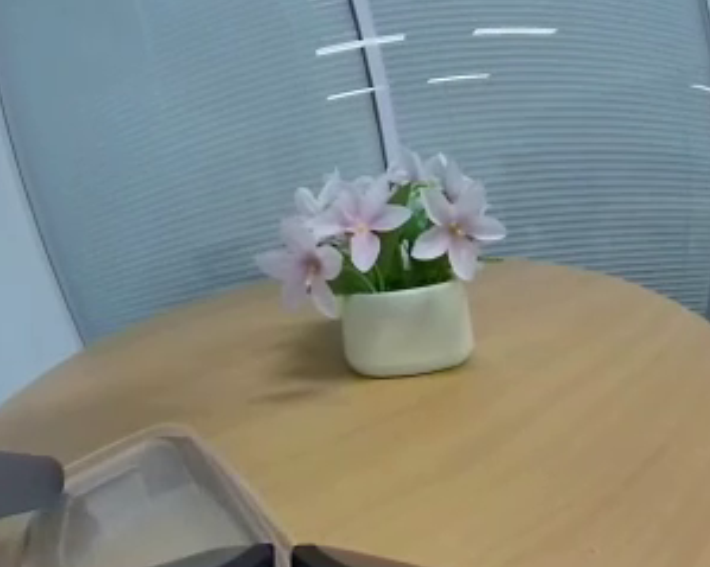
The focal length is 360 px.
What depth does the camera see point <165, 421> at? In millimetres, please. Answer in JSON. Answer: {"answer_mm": 290}
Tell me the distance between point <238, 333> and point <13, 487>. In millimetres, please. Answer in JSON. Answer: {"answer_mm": 411}
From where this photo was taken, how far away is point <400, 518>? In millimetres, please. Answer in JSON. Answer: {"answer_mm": 167}
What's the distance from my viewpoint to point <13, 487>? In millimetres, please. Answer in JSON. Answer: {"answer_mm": 94}
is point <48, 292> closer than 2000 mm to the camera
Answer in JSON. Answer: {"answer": true}
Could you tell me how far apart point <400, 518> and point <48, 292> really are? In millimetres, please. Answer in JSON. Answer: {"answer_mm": 1251}
